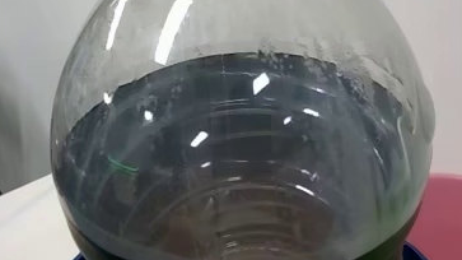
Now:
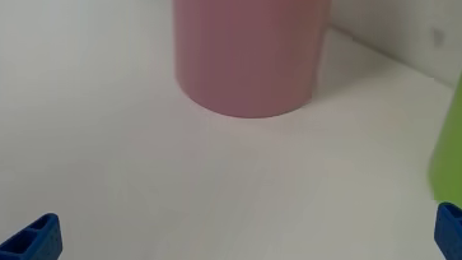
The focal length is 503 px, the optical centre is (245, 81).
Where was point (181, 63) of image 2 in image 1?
out of view
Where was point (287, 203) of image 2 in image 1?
out of view
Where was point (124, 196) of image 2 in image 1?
out of view
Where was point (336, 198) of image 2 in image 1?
out of view
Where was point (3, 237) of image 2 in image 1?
out of view
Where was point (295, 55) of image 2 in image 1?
out of view
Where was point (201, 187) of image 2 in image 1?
out of view
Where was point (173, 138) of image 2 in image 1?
out of view
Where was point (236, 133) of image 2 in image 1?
out of view
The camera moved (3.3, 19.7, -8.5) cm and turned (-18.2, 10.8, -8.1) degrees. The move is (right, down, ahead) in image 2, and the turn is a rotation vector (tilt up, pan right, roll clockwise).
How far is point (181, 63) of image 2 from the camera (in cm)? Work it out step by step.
Same point in image 1: out of view, so can't triangulate
Depth by eye ≈ 48.5 cm
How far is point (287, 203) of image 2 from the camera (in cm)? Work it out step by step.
Same point in image 1: out of view, so can't triangulate
Depth by eye ≈ 39.8 cm
